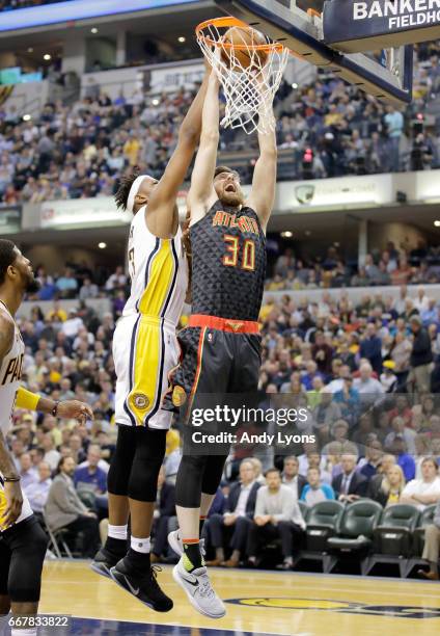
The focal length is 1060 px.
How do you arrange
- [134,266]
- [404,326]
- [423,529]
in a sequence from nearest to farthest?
[134,266] < [423,529] < [404,326]

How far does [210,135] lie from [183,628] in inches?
153

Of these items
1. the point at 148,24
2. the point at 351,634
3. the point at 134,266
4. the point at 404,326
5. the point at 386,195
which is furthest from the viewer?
the point at 148,24

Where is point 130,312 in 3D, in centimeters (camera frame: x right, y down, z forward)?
(-56, -4, 657)

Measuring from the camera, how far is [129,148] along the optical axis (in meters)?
27.2

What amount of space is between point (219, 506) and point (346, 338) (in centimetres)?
600

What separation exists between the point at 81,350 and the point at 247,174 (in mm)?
5218

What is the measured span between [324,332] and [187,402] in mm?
13670

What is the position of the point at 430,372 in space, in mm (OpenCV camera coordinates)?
(3447, 894, 17391)

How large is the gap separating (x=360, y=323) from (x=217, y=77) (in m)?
13.6

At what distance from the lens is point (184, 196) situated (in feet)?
81.4

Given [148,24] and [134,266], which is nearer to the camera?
[134,266]

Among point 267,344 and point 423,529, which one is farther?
point 267,344

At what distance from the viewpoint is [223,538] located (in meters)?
13.8

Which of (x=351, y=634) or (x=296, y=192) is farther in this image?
(x=296, y=192)

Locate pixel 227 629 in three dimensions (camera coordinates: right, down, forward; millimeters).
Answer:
(59, 2356, 8039)

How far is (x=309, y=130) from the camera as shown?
924 inches

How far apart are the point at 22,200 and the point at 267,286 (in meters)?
8.16

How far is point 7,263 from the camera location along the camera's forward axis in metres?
6.40

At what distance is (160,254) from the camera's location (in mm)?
6488

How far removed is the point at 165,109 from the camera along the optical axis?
27953 millimetres

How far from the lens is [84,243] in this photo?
31.3 meters

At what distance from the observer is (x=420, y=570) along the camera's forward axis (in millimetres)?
12852
